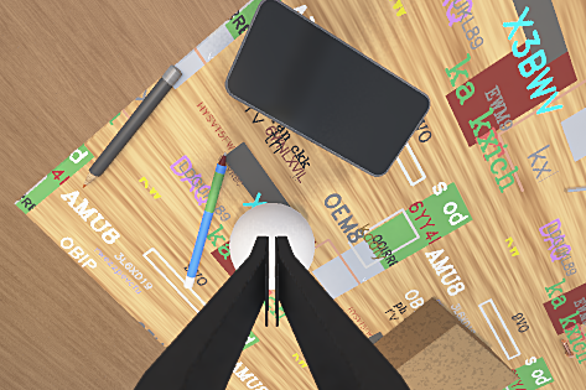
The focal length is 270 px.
How far past the fingertips, in the pointing direction, is the pen at pixel x=134, y=123?
9.8 cm
How far past the fingertips, in the pointing direction, is the phone at pixel x=325, y=89?
10.0 cm
How far past the fingertips, in the pointing direction, is the pen at pixel x=206, y=221?
10.1 cm
How far past the fingertips, in the pointing direction, is the bolt at pixel x=568, y=349?
10.9 cm
How far past the fingertips, in the pointing direction, is the box at pixel x=444, y=363?
7.4 cm
